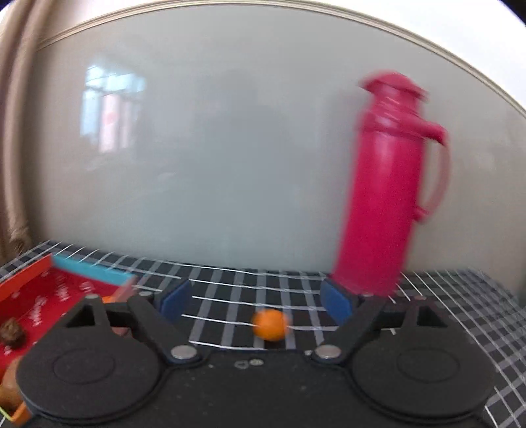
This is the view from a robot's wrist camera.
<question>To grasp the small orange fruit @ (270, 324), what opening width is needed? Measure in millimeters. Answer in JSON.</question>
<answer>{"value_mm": 41}</answer>
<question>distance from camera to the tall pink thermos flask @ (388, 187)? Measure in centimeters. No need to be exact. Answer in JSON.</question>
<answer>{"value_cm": 33}</answer>
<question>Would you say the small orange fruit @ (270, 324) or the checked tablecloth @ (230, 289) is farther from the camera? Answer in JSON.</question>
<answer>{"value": "checked tablecloth"}</answer>
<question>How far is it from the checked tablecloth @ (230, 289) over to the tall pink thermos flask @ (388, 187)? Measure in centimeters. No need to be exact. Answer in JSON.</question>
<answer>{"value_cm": 29}</answer>
